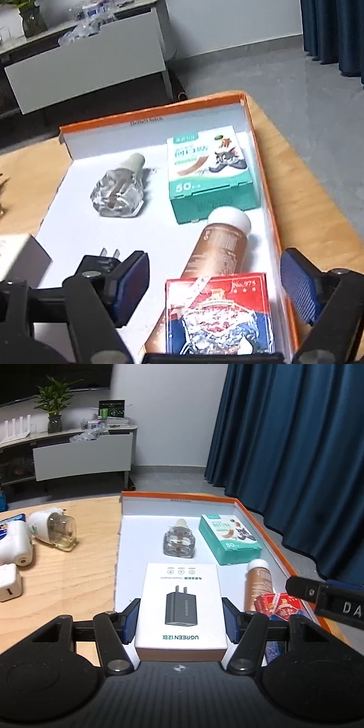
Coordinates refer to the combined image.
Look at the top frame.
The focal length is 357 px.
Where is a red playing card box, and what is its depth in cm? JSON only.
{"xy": [218, 307], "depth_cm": 18.8}
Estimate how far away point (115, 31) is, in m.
1.195
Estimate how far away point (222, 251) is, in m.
0.233
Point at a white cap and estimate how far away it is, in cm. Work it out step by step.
Location: (229, 220)
Opposite edges: (211, 212), (251, 225)
Apparent size = √((251 - 211)² + (225 - 212)²) = 42 px
Real size ≈ 3.0 cm
Depth = focal length · real size / apparent size = 357 · 3.0 / 42 = 25.5 cm
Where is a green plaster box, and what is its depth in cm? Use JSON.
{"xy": [209, 181], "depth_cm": 29.5}
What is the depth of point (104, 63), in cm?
124.8
